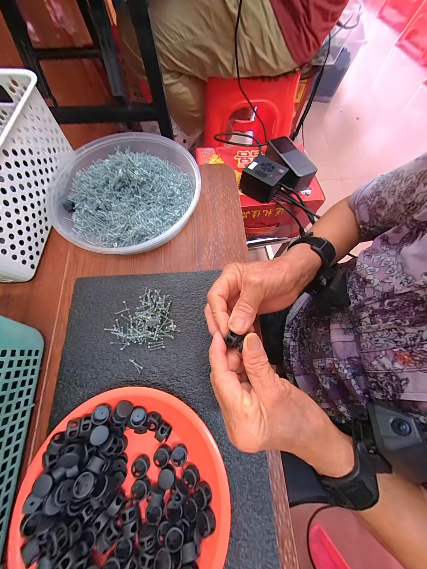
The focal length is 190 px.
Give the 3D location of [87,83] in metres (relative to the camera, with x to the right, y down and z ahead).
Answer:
(-0.599, -0.953, 0.898)

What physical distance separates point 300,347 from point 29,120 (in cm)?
52.3

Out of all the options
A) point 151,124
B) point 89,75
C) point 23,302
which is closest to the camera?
point 23,302

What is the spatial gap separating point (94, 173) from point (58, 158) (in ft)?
0.261

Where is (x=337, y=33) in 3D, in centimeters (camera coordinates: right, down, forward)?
(47.2, -95.4, 71.8)

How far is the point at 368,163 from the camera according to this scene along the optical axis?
1367mm

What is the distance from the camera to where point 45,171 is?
0.294 m

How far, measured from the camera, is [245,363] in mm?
179

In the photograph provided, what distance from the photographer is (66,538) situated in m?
0.165

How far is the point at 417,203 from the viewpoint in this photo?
0.659 feet

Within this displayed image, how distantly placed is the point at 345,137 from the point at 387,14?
3.503ft

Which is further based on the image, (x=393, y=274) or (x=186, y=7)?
(x=186, y=7)

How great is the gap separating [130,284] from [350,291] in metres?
0.302

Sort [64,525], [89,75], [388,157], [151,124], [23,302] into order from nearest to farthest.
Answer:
[64,525] → [23,302] → [151,124] → [89,75] → [388,157]

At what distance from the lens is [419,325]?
0.178 metres

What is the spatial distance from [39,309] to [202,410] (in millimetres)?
271

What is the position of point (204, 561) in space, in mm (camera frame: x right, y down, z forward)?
(-8, 247, 169)

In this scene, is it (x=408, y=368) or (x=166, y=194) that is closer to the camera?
(x=408, y=368)

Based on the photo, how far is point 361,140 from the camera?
4.378 feet

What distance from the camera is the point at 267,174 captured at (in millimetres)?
397

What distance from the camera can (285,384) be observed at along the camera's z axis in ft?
0.523

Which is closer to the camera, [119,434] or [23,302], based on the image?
[119,434]

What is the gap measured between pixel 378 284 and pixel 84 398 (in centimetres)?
36.7
